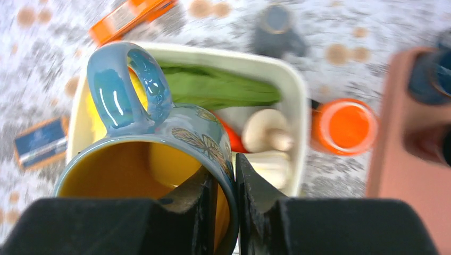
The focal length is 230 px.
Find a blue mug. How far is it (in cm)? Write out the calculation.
Position in the image: (429, 83)
Opposite edges: (429, 53), (429, 104)
Size in the image = 104 − 53 = 51 px
Real size ≈ 7.6 cm
Distance = focal length × real size / size in the image = 230 × 7.6 / 51 = 34.3 cm
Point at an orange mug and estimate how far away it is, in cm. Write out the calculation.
Position in the image: (345, 121)
Opposite edges: (312, 125), (376, 128)
Size in the image = √((376 − 312)² + (128 − 125)²) = 64 px
Real size ≈ 8.4 cm
Distance = focal length × real size / size in the image = 230 × 8.4 / 64 = 30.2 cm
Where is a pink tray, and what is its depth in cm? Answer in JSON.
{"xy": [408, 179], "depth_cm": 37.2}
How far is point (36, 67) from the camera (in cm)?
45.6
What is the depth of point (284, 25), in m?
0.327
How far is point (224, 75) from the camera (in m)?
0.364
